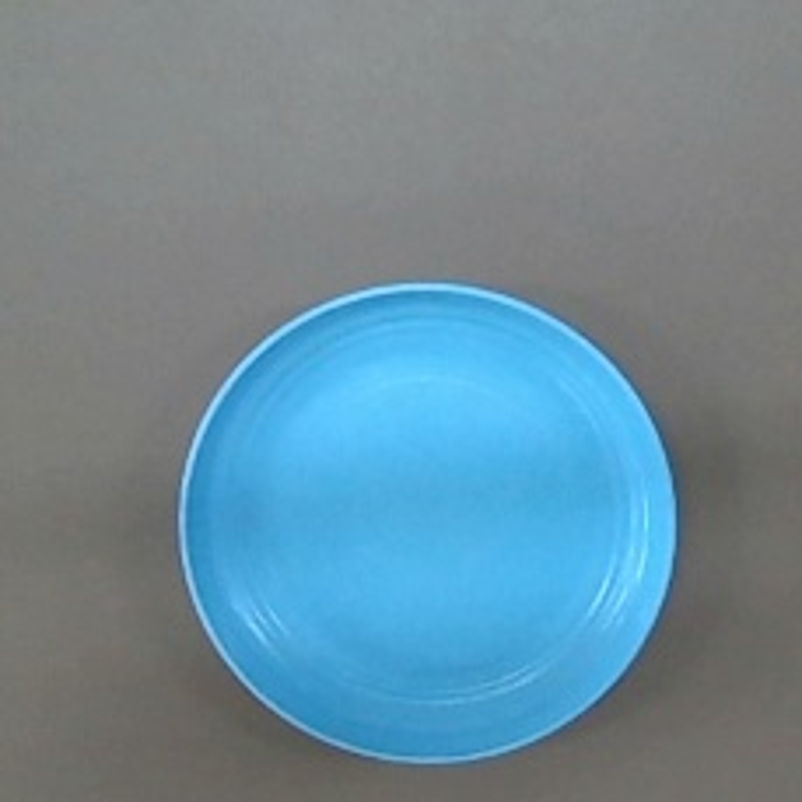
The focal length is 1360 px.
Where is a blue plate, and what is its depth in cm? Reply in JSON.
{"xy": [429, 488], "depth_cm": 55.8}
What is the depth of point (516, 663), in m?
0.570
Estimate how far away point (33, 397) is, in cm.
55.8
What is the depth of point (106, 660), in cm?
57.8
